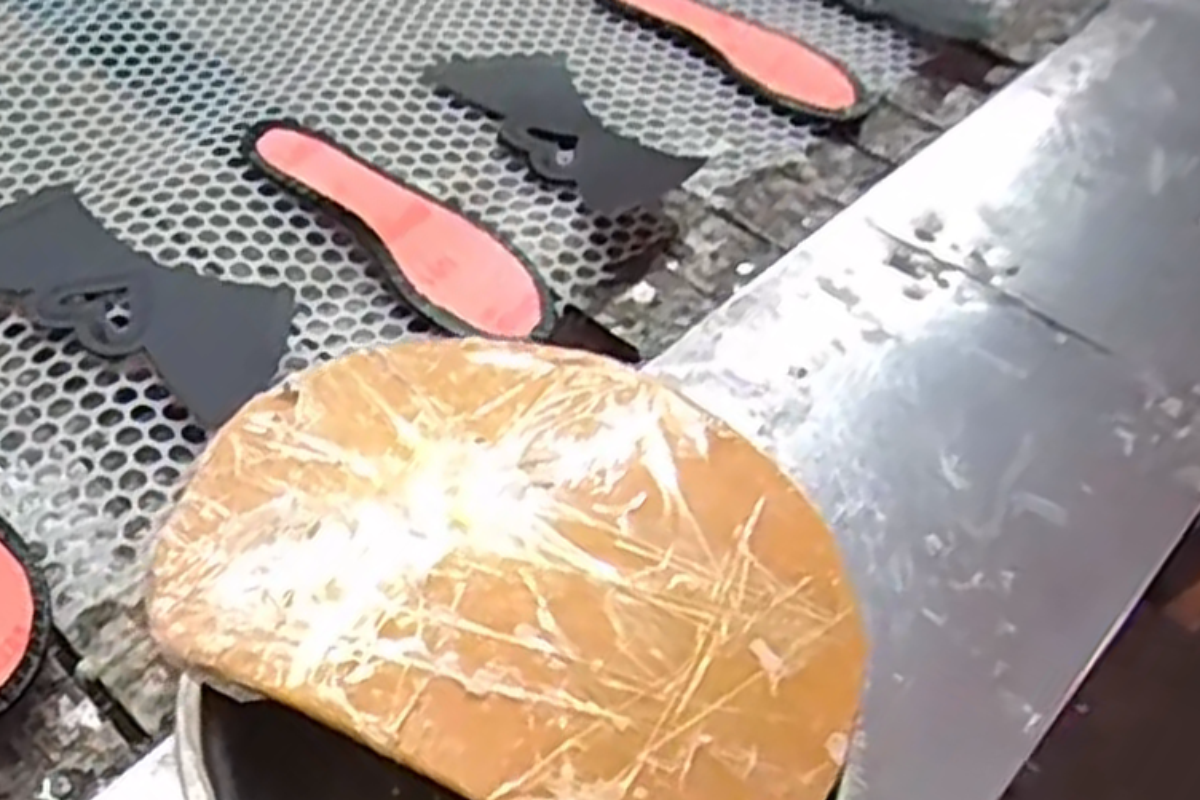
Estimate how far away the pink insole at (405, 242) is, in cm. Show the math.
Opposite edges: (251, 137), (543, 332)
Real size: about 20.2 cm
Size in the image = sqrt((543 - 251)^2 + (332 - 137)^2) = 351 px
Focal length: about 1140 px
Distance = focal length * real size / size in the image = 1140 * 20.2 / 351 = 65.6 cm
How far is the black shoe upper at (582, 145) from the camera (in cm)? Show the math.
Opposite edges: (455, 57), (659, 200)
Real size: about 16.3 cm
Size in the image = sqrt((659 - 455)^2 + (200 - 57)^2) = 249 px
Distance = focal length * real size / size in the image = 1140 * 16.3 / 249 = 74.6 cm
